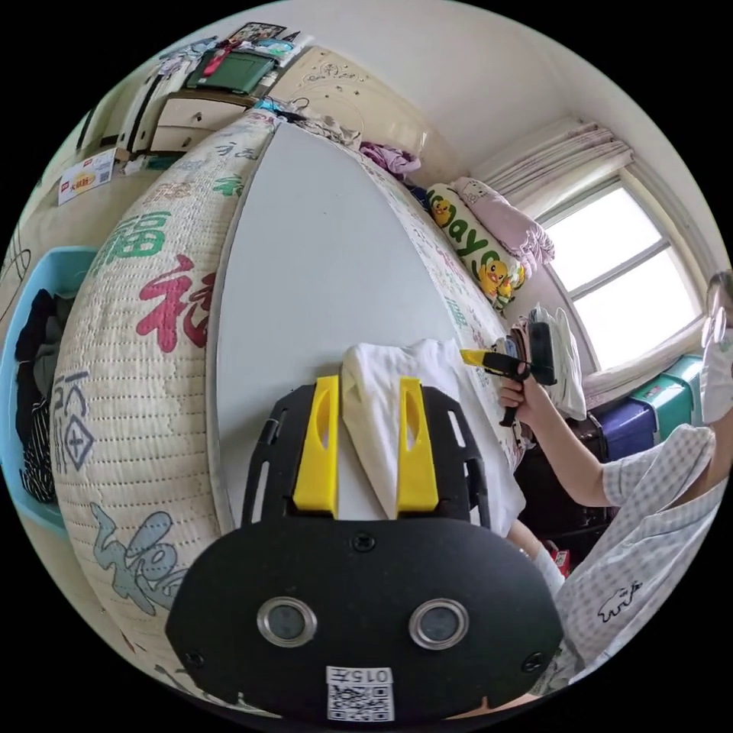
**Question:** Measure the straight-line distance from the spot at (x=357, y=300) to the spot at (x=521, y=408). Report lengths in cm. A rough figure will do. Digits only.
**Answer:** 35

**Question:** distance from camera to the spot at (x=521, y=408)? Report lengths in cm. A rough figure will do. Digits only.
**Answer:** 34

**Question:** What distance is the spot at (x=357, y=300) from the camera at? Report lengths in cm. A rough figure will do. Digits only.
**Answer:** 26

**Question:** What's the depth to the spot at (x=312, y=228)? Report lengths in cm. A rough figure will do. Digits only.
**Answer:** 26

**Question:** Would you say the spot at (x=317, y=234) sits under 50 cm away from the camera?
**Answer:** yep

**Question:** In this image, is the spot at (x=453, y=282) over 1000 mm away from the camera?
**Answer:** nope

